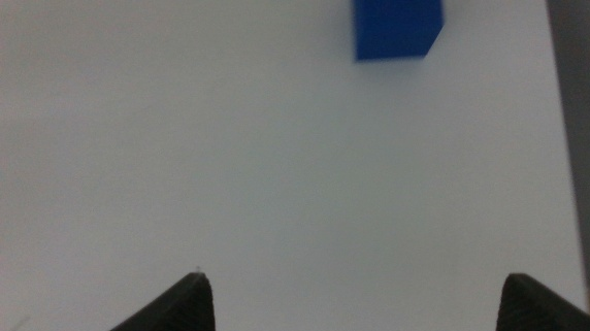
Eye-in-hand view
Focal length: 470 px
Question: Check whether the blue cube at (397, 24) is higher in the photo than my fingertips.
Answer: Yes.

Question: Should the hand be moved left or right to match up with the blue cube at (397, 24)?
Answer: Should be right.

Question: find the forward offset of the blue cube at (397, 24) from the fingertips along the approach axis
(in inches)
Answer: That'd be 7.4 in.

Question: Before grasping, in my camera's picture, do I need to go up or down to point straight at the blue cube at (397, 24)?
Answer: The gripper should go up.

